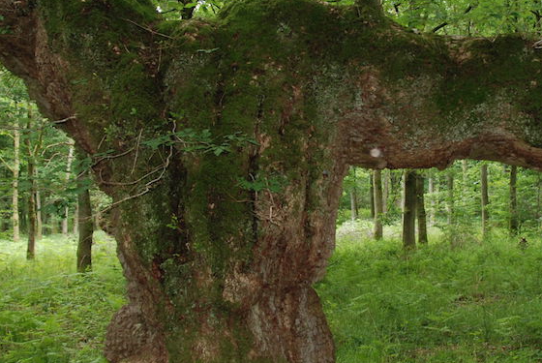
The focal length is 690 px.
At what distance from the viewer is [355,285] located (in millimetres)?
12289

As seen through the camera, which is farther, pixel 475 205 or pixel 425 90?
pixel 475 205

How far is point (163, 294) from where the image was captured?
6.12 m

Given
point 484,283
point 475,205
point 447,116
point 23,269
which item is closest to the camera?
point 447,116

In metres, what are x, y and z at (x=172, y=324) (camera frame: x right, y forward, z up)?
(-0.77, 6.08, -1.17)

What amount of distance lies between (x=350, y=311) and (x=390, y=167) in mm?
4091

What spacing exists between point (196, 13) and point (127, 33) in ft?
11.3

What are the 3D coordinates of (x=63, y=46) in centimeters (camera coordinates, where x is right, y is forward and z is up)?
(-181, 656, 122)

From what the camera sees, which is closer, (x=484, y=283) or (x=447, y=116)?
(x=447, y=116)

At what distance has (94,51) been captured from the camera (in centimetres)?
649

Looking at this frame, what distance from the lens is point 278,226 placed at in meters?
5.88

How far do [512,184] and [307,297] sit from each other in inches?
550

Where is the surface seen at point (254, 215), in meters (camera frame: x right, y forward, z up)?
(-0.12, 5.90, -0.27)

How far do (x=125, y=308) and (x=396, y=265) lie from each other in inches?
335

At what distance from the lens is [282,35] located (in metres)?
6.16

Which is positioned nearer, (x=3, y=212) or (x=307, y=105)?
(x=307, y=105)

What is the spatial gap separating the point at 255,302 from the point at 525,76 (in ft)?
9.96

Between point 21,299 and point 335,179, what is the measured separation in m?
7.90

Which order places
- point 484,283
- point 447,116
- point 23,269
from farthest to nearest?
point 23,269
point 484,283
point 447,116

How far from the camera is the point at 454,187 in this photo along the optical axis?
1154 inches

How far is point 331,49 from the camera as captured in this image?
20.1 feet

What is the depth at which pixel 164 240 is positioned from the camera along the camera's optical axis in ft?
20.1

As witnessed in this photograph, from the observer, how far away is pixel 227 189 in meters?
5.94
